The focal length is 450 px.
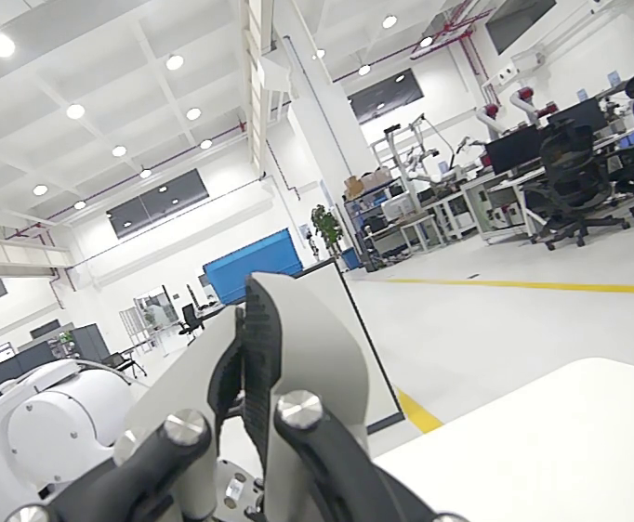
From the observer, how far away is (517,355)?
255.8cm

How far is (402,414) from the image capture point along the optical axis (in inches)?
91.88

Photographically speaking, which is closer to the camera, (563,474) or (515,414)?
(563,474)

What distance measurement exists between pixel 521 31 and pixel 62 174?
300.88 inches

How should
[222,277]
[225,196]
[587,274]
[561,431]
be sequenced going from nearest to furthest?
[561,431], [222,277], [587,274], [225,196]

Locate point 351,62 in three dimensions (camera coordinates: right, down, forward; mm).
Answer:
(568, -3293, 7874)

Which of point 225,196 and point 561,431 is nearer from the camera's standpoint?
point 561,431

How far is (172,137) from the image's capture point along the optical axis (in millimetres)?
7079

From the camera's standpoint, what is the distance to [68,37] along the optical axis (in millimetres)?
4125

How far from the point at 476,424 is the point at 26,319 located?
280.86 inches

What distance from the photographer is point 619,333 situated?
2271 mm

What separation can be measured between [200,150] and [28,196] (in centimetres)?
285.0

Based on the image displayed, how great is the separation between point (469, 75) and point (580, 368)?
8403 millimetres

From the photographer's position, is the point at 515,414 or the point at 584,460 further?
the point at 515,414

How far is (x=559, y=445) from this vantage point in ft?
1.57

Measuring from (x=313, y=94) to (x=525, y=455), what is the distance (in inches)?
234.18

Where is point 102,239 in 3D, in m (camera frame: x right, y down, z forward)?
(-3.372, -0.412, 6.673)

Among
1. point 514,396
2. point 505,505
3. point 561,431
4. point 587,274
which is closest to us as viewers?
point 505,505

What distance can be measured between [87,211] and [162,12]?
3.31 metres

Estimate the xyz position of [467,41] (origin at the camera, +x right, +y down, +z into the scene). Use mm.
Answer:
(2440, -3618, 8155)

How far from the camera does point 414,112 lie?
307.85 inches

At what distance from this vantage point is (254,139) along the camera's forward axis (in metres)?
7.10

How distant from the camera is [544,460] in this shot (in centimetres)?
46.3
